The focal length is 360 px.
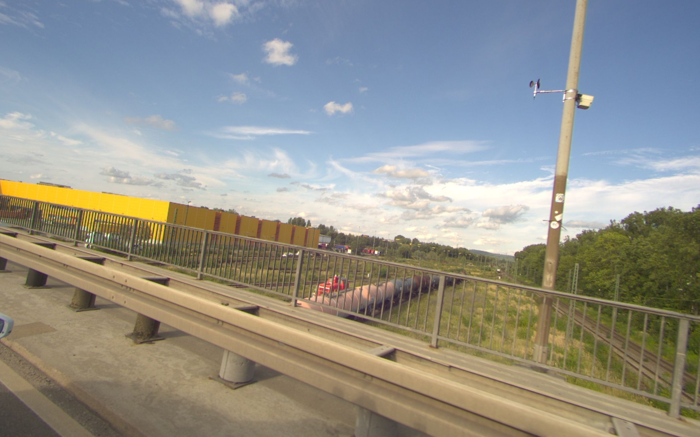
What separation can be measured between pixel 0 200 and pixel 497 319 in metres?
61.1

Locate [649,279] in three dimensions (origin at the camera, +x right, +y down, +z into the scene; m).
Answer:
(65.81, 10.89, 79.42)

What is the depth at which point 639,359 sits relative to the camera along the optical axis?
160ft

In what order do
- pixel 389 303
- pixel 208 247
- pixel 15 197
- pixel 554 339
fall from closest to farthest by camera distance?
pixel 208 247
pixel 15 197
pixel 554 339
pixel 389 303

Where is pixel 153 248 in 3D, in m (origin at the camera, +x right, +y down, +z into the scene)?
(-4.47, 0.45, 8.13)

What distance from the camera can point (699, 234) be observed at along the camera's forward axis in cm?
6288

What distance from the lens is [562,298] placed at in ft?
13.7

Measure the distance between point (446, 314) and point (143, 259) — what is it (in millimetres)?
55403

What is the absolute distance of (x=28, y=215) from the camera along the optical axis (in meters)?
11.0

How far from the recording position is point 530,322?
56.2 m

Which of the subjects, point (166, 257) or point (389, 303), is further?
point (389, 303)

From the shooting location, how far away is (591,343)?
5122 centimetres

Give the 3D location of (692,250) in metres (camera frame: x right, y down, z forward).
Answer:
(55.52, 3.53, 58.50)

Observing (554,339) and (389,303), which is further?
(389,303)

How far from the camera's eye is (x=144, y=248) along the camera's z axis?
330 inches

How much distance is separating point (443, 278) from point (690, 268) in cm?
8190

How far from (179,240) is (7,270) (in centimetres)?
271

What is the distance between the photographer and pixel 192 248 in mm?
7605

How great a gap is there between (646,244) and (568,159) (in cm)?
9820

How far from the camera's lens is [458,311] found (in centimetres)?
6169

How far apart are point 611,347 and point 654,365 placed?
471cm

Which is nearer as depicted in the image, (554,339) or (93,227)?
(93,227)

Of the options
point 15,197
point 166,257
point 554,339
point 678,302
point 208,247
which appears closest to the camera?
point 208,247
